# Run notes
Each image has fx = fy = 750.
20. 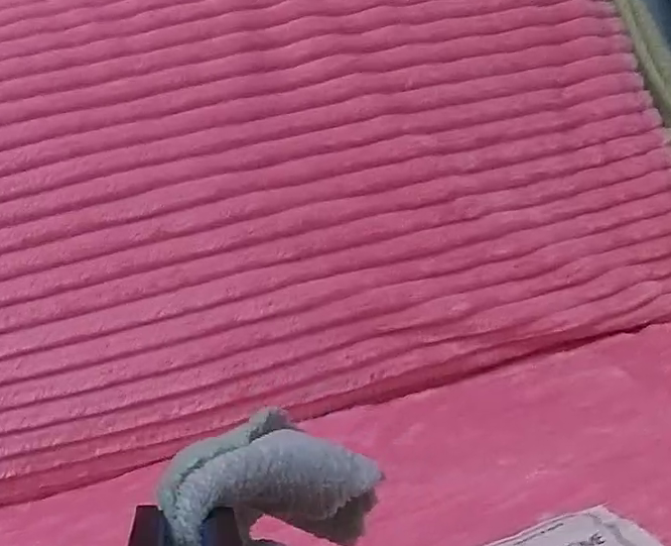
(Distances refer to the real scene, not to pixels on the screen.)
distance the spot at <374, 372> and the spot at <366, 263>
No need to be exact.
78 millimetres

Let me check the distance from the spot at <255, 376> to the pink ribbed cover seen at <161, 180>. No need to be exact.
155 millimetres

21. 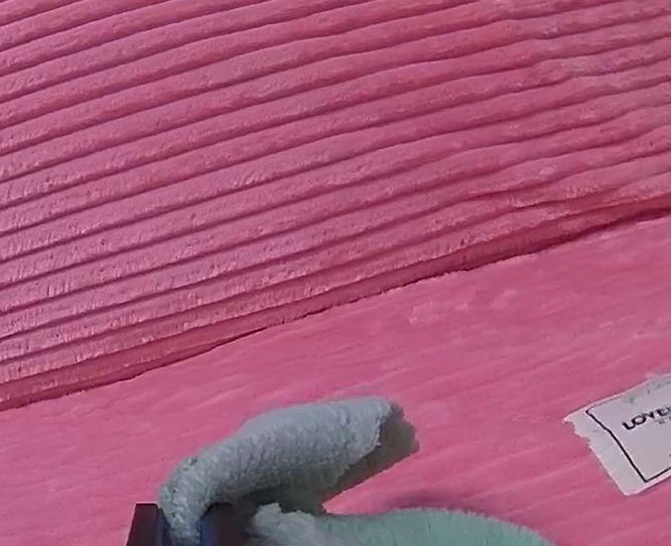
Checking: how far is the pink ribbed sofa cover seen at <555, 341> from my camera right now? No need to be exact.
444 millimetres

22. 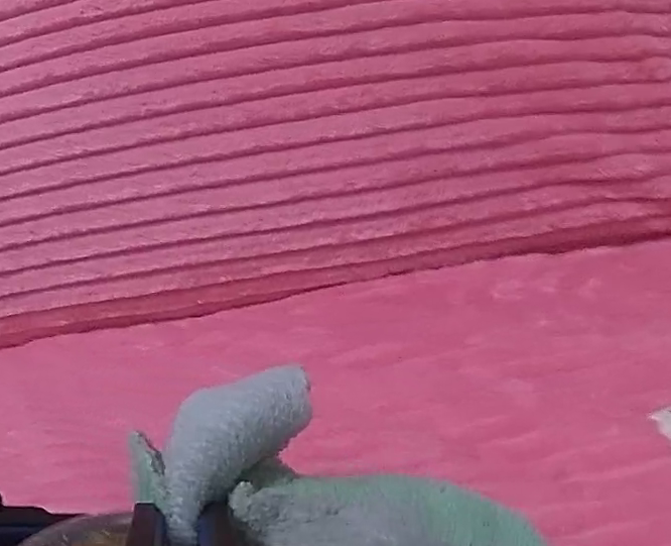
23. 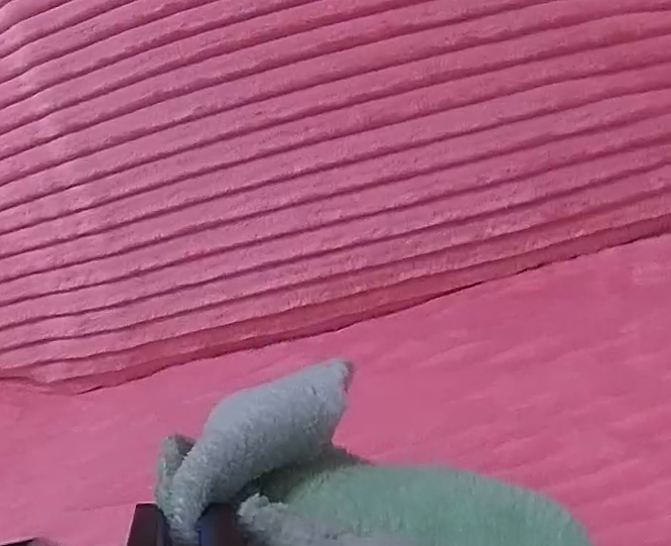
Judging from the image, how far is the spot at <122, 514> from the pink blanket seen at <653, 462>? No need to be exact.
273 millimetres

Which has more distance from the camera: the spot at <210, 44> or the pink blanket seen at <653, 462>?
the spot at <210, 44>

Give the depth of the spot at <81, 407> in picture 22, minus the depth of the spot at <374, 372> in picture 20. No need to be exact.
-105 millimetres

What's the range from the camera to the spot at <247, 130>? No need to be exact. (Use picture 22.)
516 millimetres

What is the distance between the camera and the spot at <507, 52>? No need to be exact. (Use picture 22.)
514 millimetres

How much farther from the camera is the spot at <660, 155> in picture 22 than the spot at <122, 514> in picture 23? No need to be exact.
152 millimetres

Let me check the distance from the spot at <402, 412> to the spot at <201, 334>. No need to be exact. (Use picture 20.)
158 millimetres

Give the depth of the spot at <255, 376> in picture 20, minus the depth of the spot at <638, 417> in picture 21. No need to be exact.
187 millimetres

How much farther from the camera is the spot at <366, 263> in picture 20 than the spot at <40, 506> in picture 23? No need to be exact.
133 millimetres

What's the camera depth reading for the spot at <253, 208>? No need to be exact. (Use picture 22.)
531 millimetres

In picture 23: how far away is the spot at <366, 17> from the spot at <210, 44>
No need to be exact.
107 millimetres

